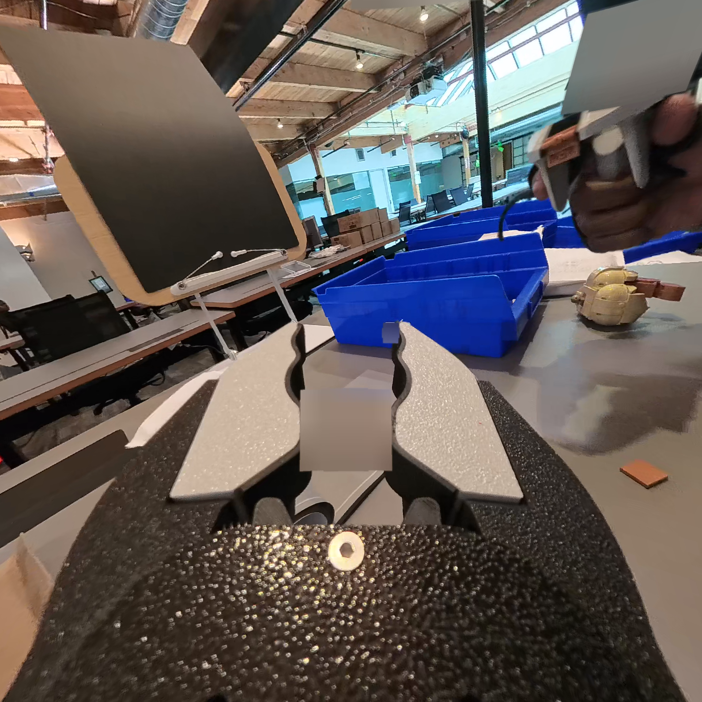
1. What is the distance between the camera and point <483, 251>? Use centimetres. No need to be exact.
48 centimetres
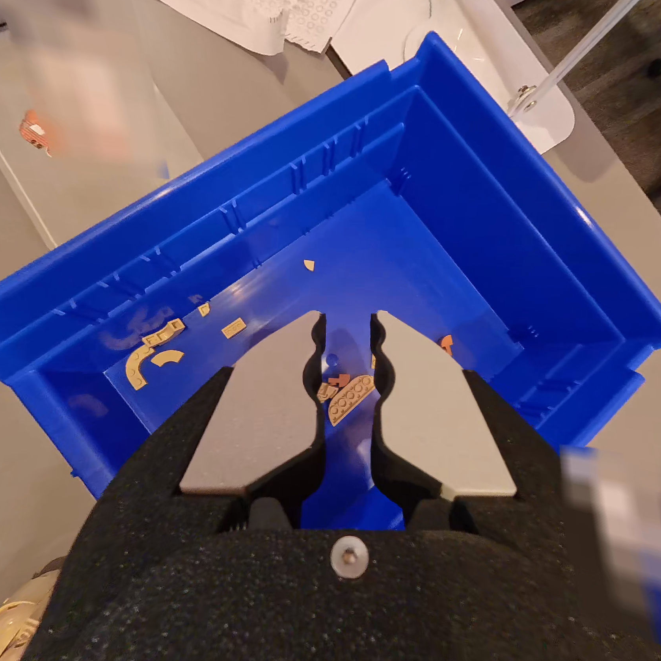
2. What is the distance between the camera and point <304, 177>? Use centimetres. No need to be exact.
20 centimetres
